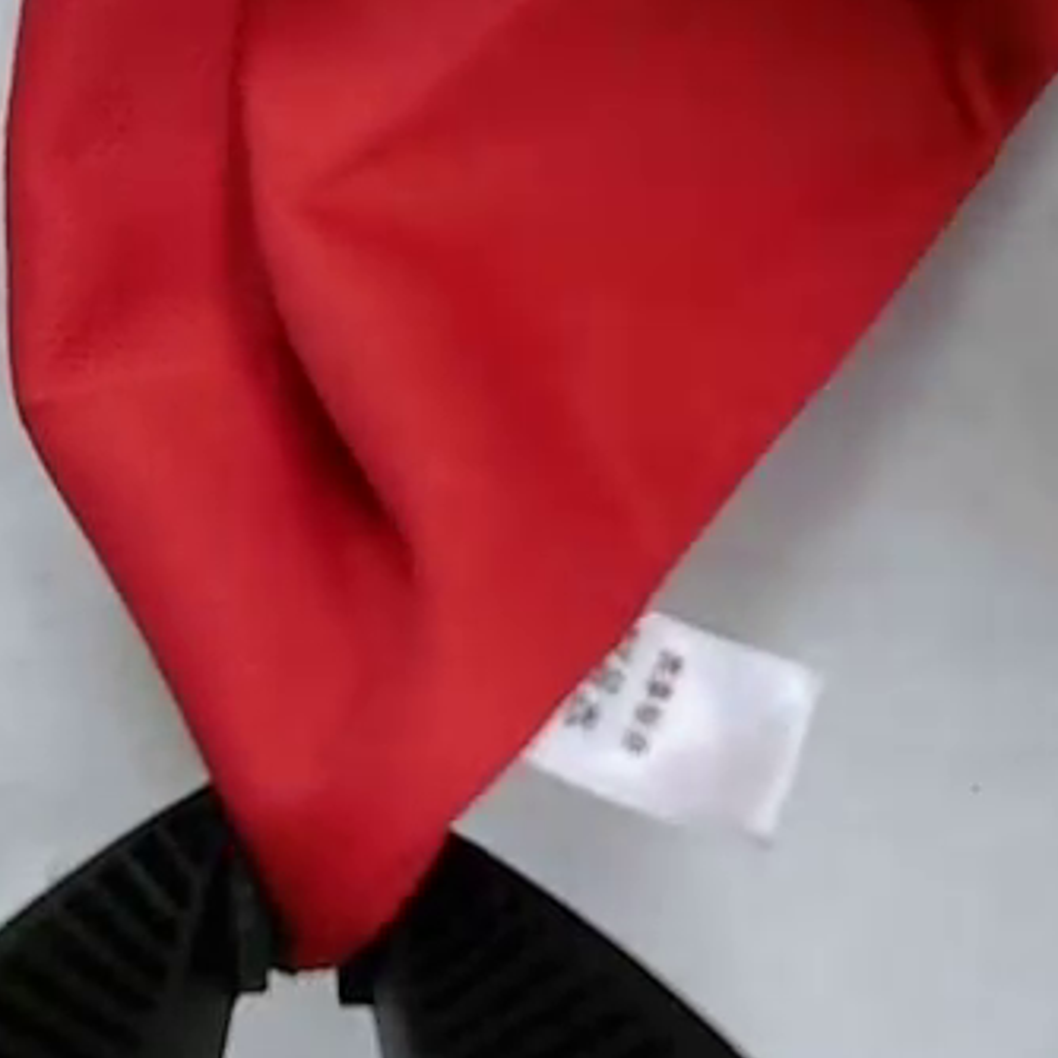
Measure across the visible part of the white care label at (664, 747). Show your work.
Physical size ≈ 2.1 cm
Edge pixels: (641, 815), (707, 630)
Size in pixels = √((707 − 641)² + (815 − 630)²) = 196 px
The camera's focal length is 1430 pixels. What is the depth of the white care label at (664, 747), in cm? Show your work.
Depth = focal length × physical size / size in pixels = 1430 × 2.1 / 196 = 15.3 cm
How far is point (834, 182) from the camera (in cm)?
13.5
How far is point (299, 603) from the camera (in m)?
0.13
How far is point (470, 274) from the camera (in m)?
0.14
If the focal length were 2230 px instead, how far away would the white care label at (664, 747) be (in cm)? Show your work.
Depth = focal length × physical size / size in pixels = 2230 × 2.1 / 196 = 23.9 cm
